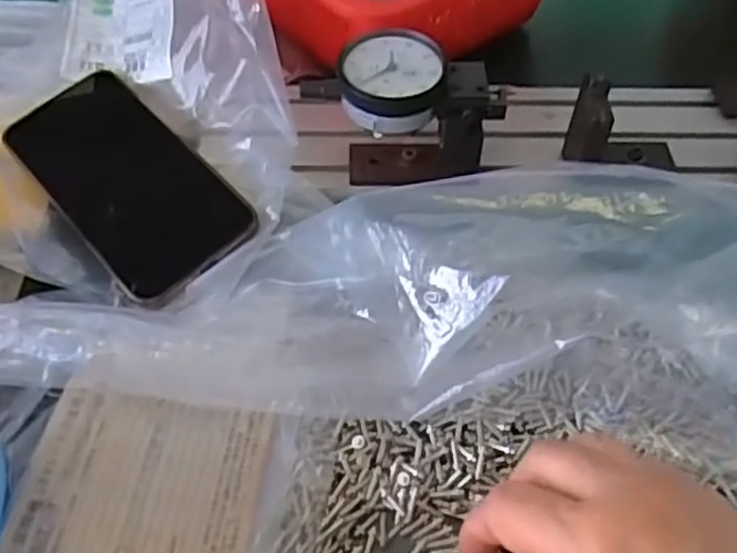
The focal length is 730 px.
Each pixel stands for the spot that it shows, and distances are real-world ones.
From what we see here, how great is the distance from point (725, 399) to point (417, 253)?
0.174m

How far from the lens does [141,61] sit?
445 mm

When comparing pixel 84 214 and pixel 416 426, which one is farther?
pixel 84 214

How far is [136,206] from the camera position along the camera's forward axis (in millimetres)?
398

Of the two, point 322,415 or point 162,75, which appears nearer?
point 322,415

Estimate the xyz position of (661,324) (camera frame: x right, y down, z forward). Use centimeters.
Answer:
(14.7, 2.4, 36.5)

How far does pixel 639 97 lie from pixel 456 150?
18.5cm

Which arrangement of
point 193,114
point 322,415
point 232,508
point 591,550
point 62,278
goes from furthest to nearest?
point 193,114
point 62,278
point 322,415
point 232,508
point 591,550

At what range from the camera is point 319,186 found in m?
0.403

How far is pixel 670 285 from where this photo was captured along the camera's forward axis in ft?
1.181

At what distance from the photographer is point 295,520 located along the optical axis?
31.3 cm

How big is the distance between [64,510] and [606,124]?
0.307m

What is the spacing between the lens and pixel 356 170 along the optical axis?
0.409 m

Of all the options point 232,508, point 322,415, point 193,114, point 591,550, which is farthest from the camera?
point 193,114

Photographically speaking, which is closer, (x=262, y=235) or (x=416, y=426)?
(x=416, y=426)

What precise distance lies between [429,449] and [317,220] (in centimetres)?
12.1

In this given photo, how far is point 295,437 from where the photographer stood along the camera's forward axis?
329 millimetres

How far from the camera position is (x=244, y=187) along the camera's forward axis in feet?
1.299

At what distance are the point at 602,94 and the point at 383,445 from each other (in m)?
0.211

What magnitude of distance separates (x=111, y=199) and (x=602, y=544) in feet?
0.983

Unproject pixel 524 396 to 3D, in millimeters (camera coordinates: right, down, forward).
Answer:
(76, 59, 355)

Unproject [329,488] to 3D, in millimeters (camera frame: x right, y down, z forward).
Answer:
(-17, 93, 321)

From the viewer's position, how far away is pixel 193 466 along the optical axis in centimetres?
30.6
